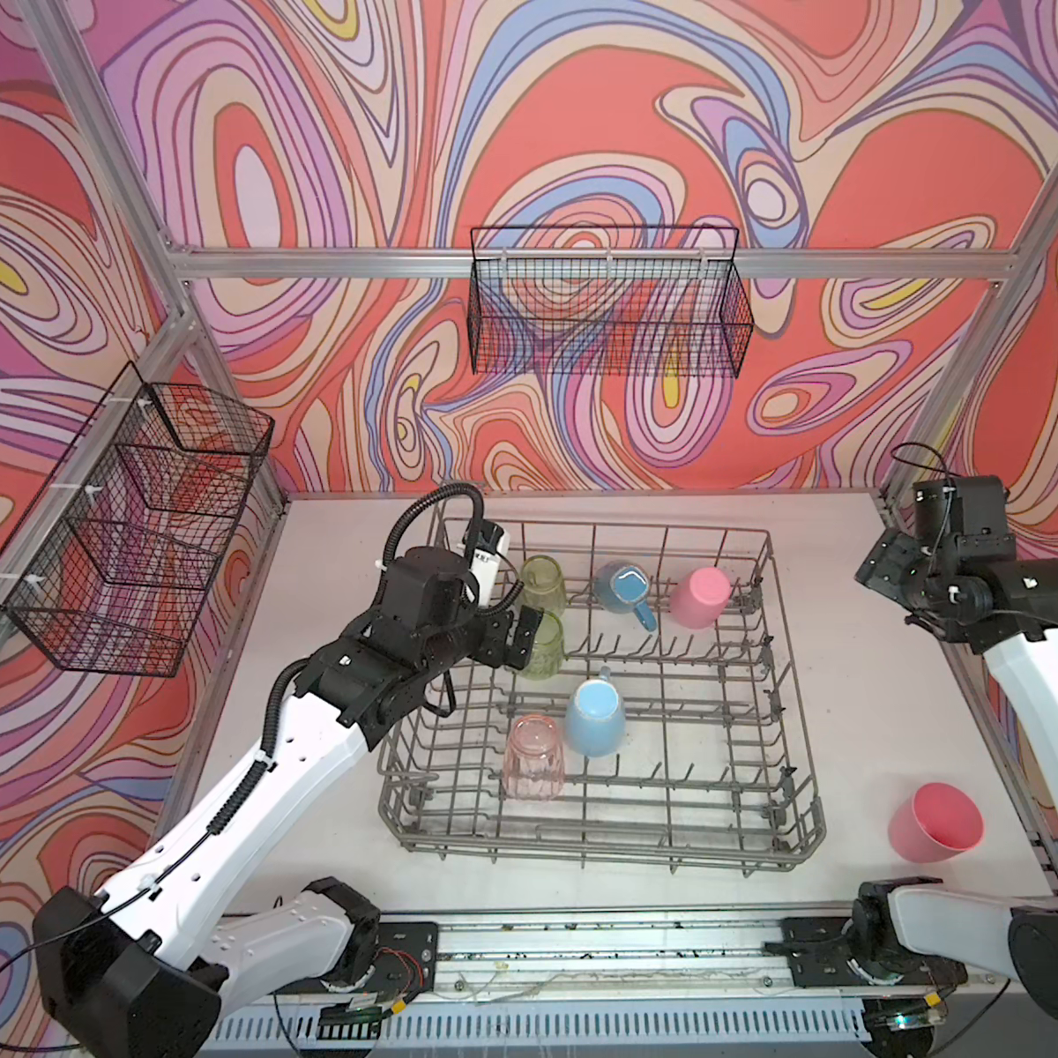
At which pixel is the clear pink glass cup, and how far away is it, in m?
(534, 752), 0.784 m
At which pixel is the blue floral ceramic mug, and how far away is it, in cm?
(619, 587), 89.8 cm
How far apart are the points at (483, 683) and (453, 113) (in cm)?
73.8
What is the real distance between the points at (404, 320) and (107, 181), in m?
0.396
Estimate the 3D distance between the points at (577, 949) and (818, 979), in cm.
27.4
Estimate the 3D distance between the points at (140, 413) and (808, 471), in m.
1.111
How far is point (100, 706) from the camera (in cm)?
79.5
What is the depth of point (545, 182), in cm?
87.6
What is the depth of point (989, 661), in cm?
49.0
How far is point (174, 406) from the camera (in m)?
0.958
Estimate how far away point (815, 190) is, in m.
0.888
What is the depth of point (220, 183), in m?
0.858
